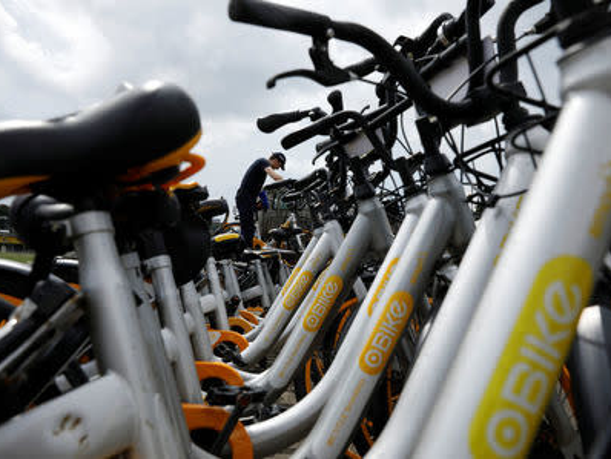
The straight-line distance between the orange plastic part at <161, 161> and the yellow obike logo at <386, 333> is 42 cm.
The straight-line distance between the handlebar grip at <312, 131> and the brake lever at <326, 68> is 42 cm.
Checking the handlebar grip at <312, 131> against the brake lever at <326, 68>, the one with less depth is the brake lever.
